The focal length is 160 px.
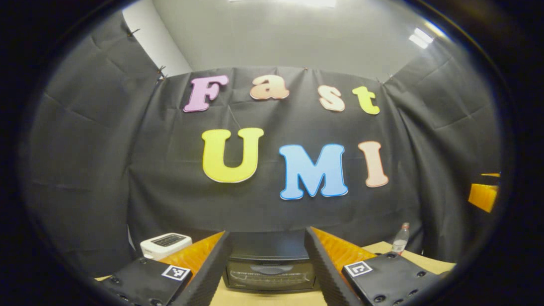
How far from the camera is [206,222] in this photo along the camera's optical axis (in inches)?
27.63

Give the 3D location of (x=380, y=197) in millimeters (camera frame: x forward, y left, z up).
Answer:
(749, -650, -290)

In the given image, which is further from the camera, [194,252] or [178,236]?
[178,236]

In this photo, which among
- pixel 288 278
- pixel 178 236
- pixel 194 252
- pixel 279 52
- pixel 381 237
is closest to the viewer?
pixel 194 252

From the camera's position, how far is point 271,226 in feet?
2.35

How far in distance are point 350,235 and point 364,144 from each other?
24.45 inches

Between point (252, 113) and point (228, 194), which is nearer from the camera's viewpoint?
point (228, 194)

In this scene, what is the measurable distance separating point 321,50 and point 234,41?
1.24 metres

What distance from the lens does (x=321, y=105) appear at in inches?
38.38

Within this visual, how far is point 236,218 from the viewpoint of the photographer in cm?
72.3

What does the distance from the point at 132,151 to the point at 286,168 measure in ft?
3.17

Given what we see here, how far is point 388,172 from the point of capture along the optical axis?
0.81 meters

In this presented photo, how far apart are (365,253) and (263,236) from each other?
29.28 inches

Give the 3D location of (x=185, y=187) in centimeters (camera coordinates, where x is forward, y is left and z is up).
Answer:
(74.7, 46.9, -20.8)

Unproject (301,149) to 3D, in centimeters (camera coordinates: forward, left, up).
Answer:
(85.8, -16.1, 2.4)

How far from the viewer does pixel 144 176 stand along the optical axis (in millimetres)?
705

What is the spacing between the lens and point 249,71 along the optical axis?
1.09m

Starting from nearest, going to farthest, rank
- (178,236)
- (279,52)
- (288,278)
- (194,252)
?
(194,252), (288,278), (178,236), (279,52)

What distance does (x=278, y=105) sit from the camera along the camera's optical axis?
95.8 centimetres

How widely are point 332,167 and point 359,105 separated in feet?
2.01

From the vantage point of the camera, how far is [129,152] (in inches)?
26.99

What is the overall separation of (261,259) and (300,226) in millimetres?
415
